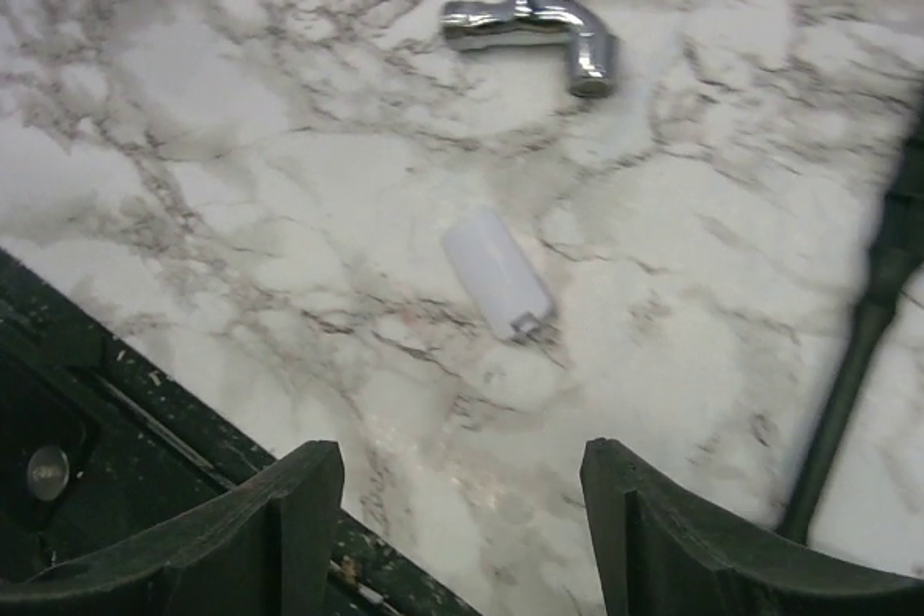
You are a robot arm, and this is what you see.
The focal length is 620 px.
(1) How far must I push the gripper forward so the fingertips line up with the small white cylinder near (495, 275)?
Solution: 12.0 centimeters
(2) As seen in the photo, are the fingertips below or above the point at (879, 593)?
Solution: above
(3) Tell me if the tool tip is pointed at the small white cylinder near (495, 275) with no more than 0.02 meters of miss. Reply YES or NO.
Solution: NO
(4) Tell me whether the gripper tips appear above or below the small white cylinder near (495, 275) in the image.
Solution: below
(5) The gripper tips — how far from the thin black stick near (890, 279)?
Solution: 16.3 centimeters
